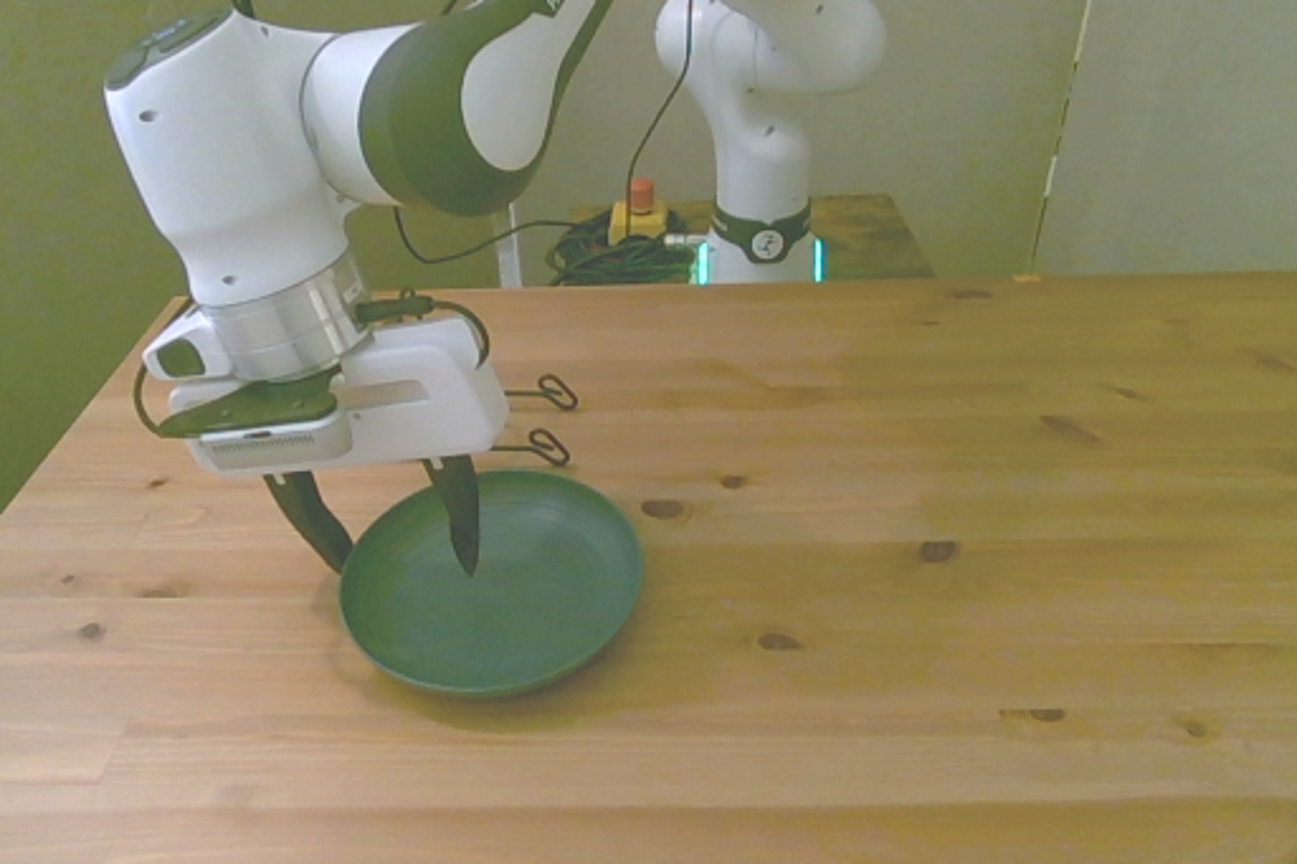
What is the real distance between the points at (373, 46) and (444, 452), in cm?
22.2
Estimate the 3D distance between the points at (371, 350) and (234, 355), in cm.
7.1
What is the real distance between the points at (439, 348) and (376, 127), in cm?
11.9
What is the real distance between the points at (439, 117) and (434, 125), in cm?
0.4
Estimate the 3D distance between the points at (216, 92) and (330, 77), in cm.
6.5
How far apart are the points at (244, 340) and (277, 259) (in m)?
0.049
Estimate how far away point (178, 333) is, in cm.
54.7
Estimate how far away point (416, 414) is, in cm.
55.6
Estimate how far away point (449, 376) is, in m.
0.538
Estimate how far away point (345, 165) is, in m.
0.523
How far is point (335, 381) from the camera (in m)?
0.556
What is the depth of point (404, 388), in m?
0.552
